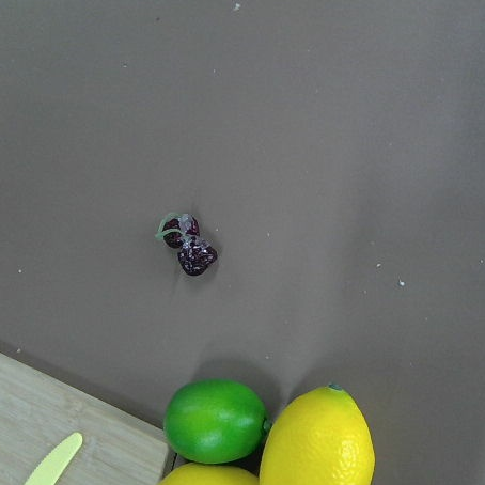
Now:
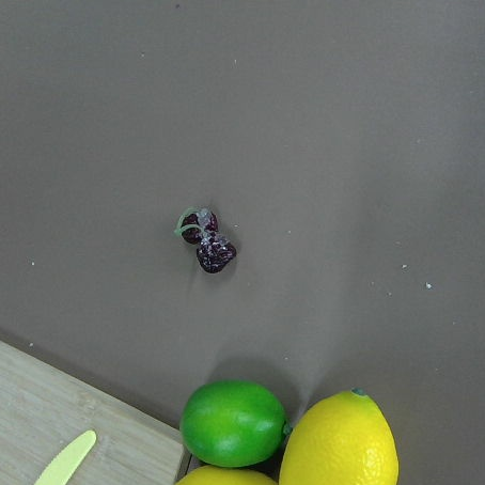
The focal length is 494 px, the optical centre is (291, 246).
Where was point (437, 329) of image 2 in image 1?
[411, 325]
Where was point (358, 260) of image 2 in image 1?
[334, 260]
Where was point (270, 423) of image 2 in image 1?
[251, 419]
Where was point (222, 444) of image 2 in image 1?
[204, 441]
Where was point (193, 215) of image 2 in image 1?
[175, 220]
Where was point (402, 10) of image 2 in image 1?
[372, 19]
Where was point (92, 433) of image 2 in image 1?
[78, 435]
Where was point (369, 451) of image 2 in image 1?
[344, 443]
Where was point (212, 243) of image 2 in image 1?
[193, 246]
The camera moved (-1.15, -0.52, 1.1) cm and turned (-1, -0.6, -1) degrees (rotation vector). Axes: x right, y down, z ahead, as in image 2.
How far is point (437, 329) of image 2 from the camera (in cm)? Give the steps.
In image 1: (411, 325)
Lens distortion: small
Corrected for the turn = (411, 325) rotated by (1, 0.6, 1) degrees = (415, 318)
Shift in x = 415 - 437 = -22 px
Pixels from centre = 415 - 291 = 124 px
Depth = (focal length * move right - pixels from centre * move ahead) / shift = (494 * (-1.15) - 124 * 1.1) / (-22) = (-568.1 - 136.4) / (-22) = -704.5 / (-22) = 32.0 cm
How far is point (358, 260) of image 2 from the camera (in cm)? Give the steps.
In image 1: (334, 260)
Lens distortion: small
Corrected for the turn = (334, 260) rotated by (1, 0.6, 1) degrees = (339, 252)
Shift in x = 339 - 358 = -19 px
Pixels from centre = 339 - 291 = 48 px
Depth = (focal length * move right - pixels from centre * move ahead) / shift = (494 * (-1.15) - 48 * 1.1) / (-19) = (-568.1 - 52.8) / (-19) = -620.9 / (-19) = 32.7 cm
